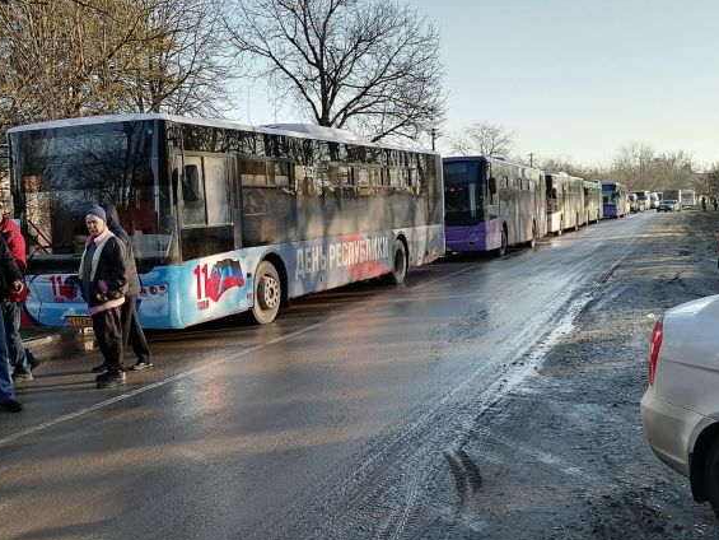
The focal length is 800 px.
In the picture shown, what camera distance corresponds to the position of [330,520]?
14.4 feet

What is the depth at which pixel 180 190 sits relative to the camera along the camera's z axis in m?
9.91

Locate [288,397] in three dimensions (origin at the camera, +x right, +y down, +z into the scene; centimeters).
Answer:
(-66, 117, 732)

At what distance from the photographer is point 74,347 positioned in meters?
10.6

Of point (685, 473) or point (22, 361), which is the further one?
point (22, 361)

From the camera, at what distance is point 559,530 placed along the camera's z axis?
424 cm

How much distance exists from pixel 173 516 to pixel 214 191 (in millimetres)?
6766

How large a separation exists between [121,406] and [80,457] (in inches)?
60.2

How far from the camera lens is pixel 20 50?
14586 mm

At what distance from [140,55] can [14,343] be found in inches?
472

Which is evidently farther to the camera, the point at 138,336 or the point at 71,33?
the point at 71,33

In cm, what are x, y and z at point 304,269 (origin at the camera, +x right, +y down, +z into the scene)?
(-94, -1, 1360)

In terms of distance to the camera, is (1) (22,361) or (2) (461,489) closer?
(2) (461,489)

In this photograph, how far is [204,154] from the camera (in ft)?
34.6

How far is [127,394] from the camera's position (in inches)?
301

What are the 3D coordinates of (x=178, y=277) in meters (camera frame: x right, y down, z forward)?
(-2.24, 0.09, 9.83)

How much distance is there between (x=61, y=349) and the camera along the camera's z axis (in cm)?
1041

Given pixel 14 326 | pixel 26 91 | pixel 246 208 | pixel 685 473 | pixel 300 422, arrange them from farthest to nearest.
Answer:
1. pixel 26 91
2. pixel 246 208
3. pixel 14 326
4. pixel 300 422
5. pixel 685 473

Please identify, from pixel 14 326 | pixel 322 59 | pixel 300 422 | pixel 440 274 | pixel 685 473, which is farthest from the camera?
pixel 322 59

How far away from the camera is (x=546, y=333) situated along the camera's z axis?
1061 centimetres

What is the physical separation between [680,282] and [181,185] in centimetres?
1057

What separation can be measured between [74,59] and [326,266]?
658 centimetres

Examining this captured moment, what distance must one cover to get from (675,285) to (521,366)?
8.26 m
